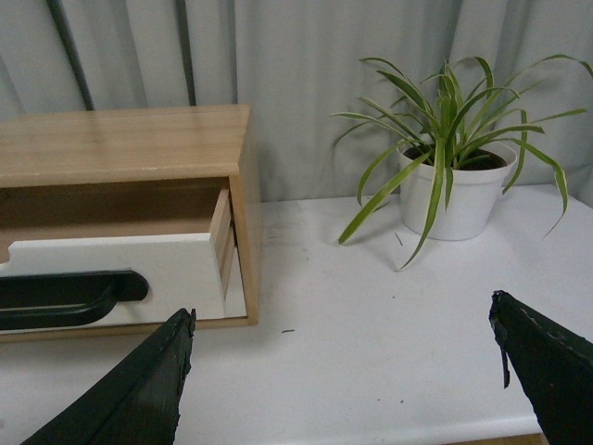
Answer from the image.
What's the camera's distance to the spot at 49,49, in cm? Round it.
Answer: 54 cm
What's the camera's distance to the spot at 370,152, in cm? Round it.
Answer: 68 cm
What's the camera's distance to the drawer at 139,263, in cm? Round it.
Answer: 26 cm
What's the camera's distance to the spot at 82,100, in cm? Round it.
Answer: 59 cm
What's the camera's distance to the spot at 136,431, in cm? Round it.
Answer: 7 cm
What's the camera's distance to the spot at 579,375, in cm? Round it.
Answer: 7 cm
